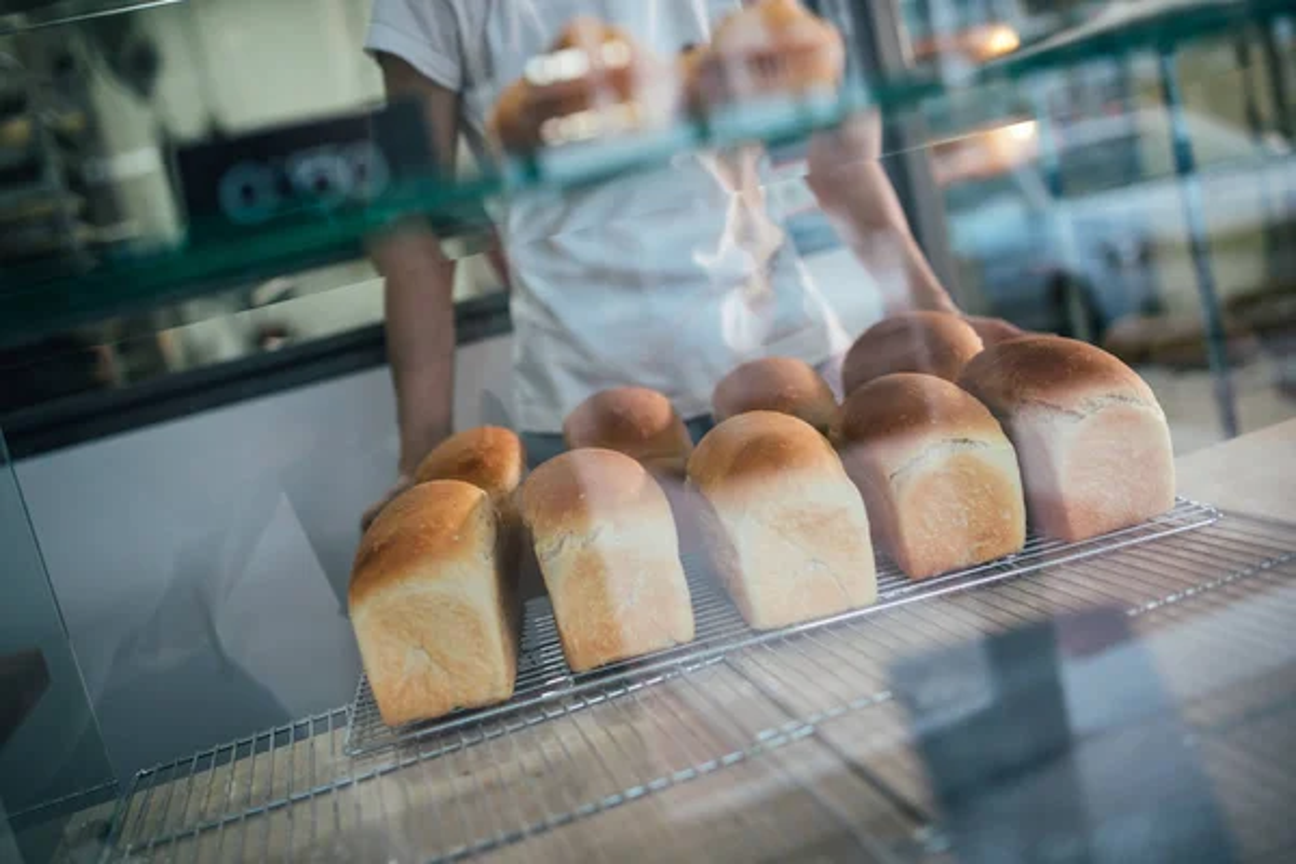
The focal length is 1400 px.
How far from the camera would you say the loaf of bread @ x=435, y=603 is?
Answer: 86.4 cm
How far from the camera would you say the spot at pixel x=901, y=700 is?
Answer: 77.9 cm
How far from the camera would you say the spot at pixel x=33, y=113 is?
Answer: 78.7 cm
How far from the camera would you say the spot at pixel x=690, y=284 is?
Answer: 106.2 cm
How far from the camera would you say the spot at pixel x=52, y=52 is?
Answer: 80.4 cm
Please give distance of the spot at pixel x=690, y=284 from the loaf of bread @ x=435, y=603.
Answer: 33.7 cm
